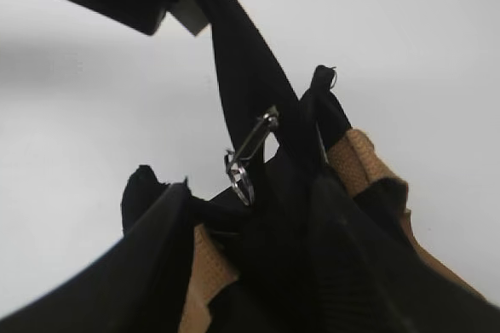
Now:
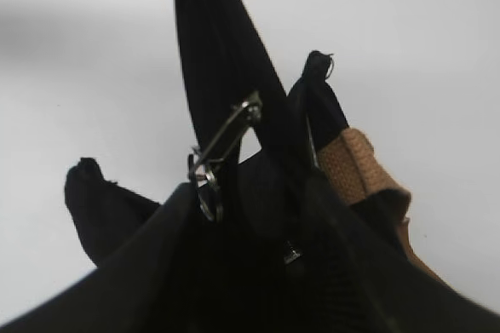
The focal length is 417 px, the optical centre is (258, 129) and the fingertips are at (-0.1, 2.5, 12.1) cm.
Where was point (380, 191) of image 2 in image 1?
[379, 179]
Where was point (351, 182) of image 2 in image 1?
[356, 174]
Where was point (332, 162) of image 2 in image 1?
[340, 158]
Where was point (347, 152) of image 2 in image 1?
[351, 149]
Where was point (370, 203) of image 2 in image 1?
[373, 192]
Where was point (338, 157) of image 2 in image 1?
[344, 154]
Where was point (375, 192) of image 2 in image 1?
[375, 181]
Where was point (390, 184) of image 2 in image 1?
[388, 173]
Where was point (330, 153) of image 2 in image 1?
[337, 151]
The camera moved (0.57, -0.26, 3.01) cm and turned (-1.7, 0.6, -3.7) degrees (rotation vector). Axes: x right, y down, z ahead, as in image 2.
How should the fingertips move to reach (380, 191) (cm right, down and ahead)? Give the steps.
Match in image 1: (379, 179)
Lens distortion: small
Without the rotation = (379, 179) rotated by (1.7, -0.6, 3.7) degrees = (371, 174)
Shift in y = 174 − 191 = -17 px
Pixels from centre = 174 − 129 = 45 px
Depth = (focal length × move down − pixels from centre × move ahead) / shift = (417 × (-0.26) − 45 × 3.01) / (-17) = (-108.42 − 135.45) / (-17) = -243.87 / (-17) = 14.3 cm
Right of the camera = (x − centre x) × depth / focal length = (380 − 258) × 14.3 / 417 = 4.2 cm
Down from the camera = (y − centre y) × depth / focal length = (191 − 129) × 14.3 / 417 = 2.1 cm
From the fingertips = (right, down, depth) − fingertips = (4.2, 2.1, 14.3) − (-0.1, 2.5, 12.1) = (4.3, -0.4, 2.2) cm
Between the fingers? no
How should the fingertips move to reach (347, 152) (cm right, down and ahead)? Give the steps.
Match in image 1: (351, 149)
Lens distortion: small, but there's too little parallax to triangulate reliably
Estimated depth ≈ 16.0 cm
Right of the camera = (x − centre x) × depth / focal length = (347 − 258) × 16.0 / 417 = 3.4 cm
Down from the camera = (y − centre y) × depth / focal length = (152 − 129) × 16.0 / 417 = 0.9 cm
From the fingertips = (right, down, depth) − fingertips = (3.4, 0.9, 16.0) − (-0.1, 2.5, 12.1) = (3.5, -1.6, 3.9) cm
Between the fingers? no
